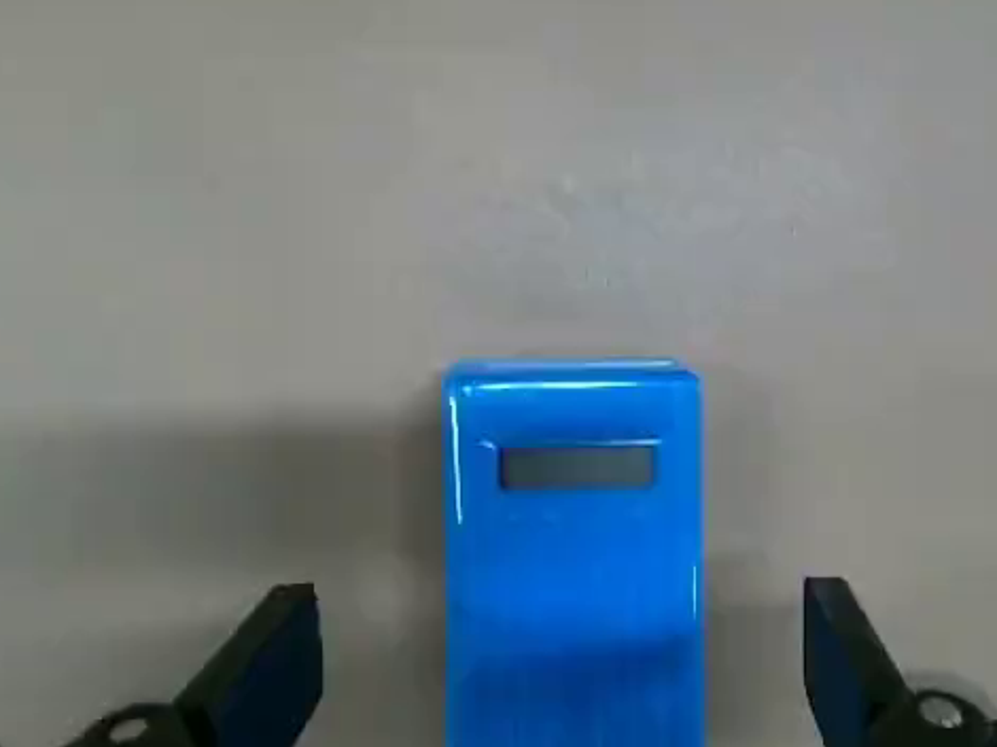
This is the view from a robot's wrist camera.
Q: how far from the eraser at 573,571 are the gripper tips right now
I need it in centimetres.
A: 0.4 centimetres
